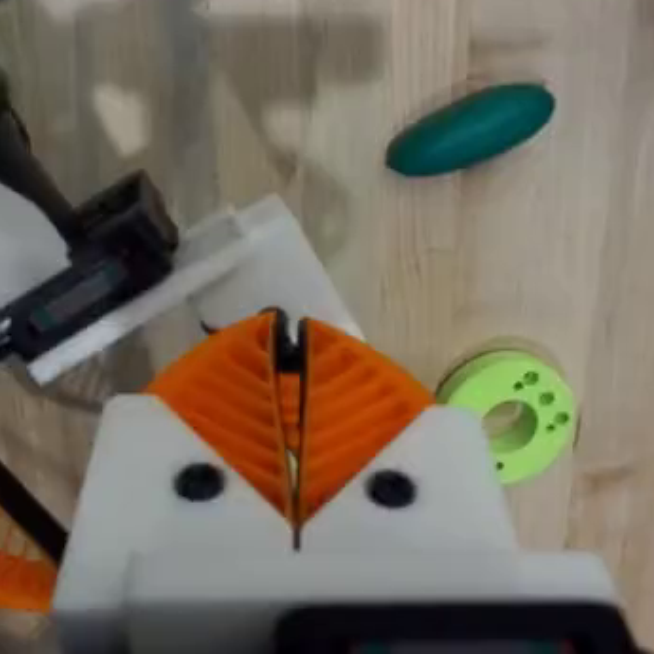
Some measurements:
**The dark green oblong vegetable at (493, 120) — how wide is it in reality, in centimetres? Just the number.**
3.3

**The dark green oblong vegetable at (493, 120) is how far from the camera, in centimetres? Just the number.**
35.5

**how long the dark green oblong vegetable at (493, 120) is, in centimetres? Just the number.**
8.9

